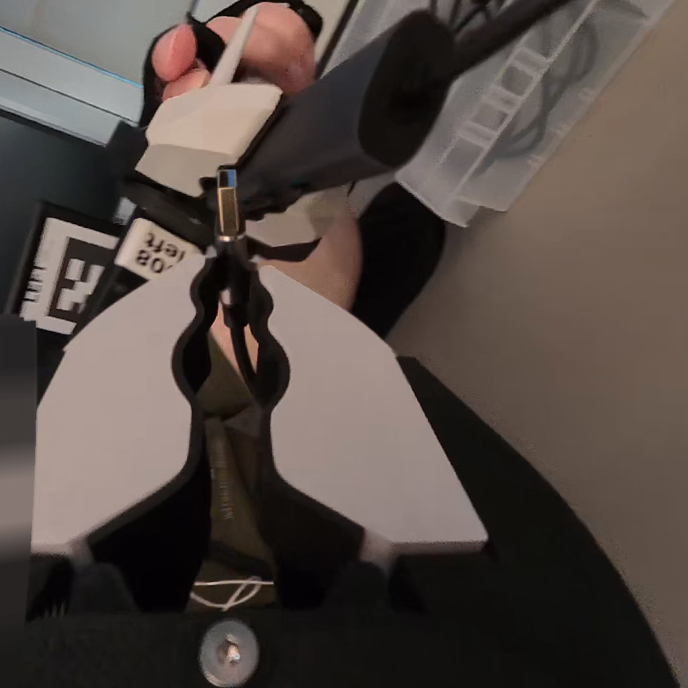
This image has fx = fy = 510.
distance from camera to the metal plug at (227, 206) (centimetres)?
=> 12.5 cm
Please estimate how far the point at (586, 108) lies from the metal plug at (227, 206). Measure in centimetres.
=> 31.5 cm
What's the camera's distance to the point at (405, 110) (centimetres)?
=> 9.1 cm
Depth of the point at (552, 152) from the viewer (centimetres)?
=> 37.2 cm
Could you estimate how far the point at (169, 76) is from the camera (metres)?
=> 0.162 m
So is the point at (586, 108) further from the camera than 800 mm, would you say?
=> no
